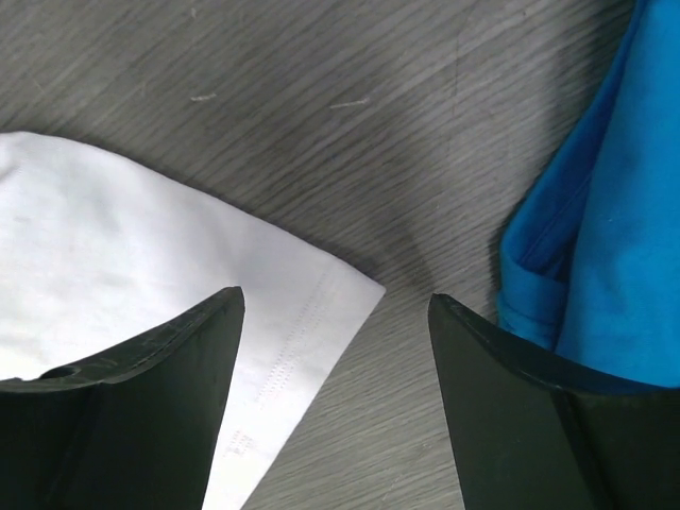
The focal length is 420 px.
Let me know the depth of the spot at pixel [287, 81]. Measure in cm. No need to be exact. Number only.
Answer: 13
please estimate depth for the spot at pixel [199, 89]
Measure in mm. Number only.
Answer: 133
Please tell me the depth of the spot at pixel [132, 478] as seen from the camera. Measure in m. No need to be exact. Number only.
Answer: 0.08
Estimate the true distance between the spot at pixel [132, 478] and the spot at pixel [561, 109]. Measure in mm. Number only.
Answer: 148
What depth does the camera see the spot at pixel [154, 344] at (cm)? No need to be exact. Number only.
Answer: 9
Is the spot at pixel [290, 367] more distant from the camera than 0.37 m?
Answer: no
